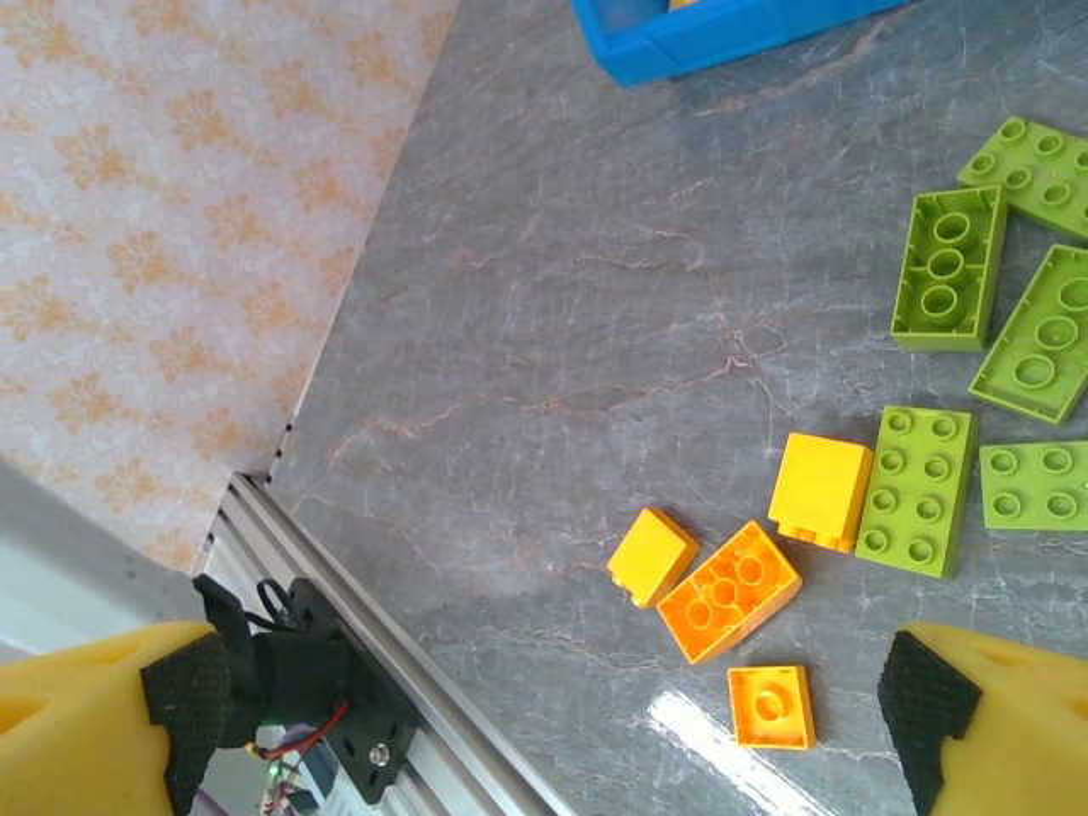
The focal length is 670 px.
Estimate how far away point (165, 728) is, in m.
0.080
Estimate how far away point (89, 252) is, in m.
0.588
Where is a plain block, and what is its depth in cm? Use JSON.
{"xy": [651, 556], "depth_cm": 33.3}
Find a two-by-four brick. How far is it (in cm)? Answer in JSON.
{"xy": [944, 267], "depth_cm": 27.6}
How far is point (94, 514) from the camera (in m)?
0.651
